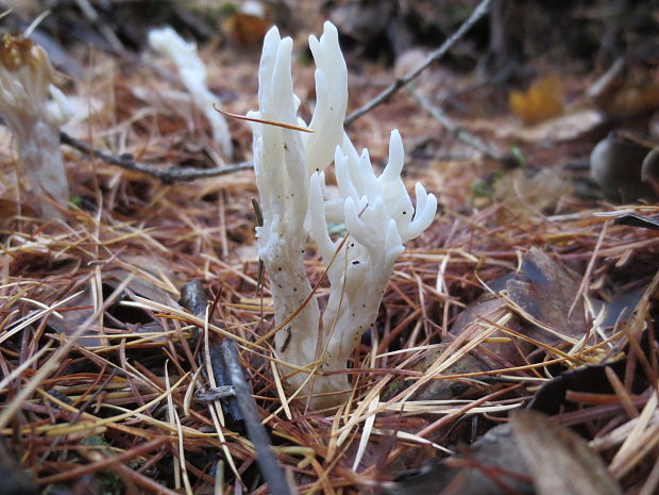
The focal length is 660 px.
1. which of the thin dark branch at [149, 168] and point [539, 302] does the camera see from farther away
thin dark branch at [149, 168]
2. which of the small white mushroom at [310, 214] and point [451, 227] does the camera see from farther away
point [451, 227]
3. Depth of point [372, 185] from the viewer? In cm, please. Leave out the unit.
11.0
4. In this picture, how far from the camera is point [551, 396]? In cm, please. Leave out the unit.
9.8
